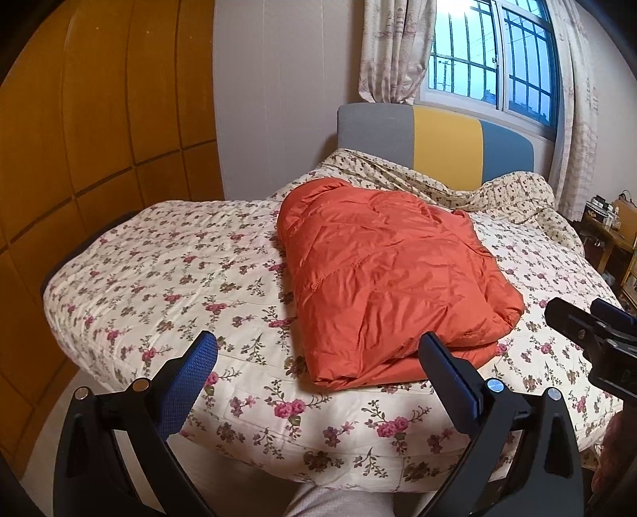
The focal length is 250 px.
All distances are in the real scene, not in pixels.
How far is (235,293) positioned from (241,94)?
161.5 centimetres

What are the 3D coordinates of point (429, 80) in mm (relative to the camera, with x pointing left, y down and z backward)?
(-752, -1260, -1182)

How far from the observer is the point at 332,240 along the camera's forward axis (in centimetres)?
29.0

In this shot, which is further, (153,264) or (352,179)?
(352,179)

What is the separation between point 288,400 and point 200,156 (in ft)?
5.577

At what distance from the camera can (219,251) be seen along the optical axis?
1.516ft

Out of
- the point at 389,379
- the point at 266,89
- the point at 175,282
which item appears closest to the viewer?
the point at 389,379

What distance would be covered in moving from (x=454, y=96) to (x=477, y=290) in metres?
1.552

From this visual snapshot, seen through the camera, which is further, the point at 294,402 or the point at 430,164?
the point at 430,164

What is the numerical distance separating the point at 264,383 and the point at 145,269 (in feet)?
1.243

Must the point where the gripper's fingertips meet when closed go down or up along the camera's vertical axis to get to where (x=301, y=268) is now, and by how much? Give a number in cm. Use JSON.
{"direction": "up", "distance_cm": 3.3}

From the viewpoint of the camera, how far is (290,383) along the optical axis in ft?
0.769

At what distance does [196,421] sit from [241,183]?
1.796m

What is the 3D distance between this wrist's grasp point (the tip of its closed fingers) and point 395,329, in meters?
0.092

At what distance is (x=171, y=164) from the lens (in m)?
1.188

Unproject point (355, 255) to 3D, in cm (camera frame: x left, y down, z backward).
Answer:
(-4.0, -1.2, -26.5)

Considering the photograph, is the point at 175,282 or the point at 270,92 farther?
the point at 270,92

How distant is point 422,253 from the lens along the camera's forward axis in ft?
0.823

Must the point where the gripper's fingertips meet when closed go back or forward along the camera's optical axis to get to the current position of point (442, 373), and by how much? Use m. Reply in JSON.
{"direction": "back", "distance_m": 0.049}

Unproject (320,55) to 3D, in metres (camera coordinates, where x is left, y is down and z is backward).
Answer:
(-0.010, -1.284, -1.082)

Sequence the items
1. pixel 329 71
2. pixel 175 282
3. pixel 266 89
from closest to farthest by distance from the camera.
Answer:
pixel 175 282 → pixel 329 71 → pixel 266 89

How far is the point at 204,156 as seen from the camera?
1.474 meters

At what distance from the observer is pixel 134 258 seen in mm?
462

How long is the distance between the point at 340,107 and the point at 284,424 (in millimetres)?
1318

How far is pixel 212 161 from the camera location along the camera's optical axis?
5.138 feet

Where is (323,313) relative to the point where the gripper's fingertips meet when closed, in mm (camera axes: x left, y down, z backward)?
(-4, 9, -94)

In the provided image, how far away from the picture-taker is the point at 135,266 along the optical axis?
43.0 centimetres
